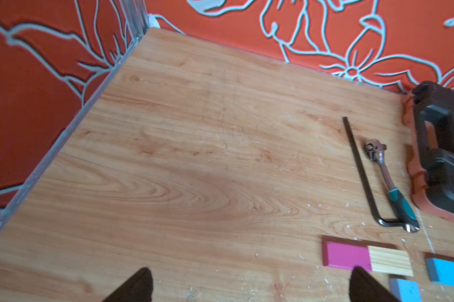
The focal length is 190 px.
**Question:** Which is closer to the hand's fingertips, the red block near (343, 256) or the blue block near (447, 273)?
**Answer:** The red block

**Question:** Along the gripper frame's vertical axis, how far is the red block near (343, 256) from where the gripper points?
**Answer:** Down 4.8 inches

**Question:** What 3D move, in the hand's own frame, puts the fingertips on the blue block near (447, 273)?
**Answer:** Right 10.6 inches; down 6.0 inches; forward 4.4 inches

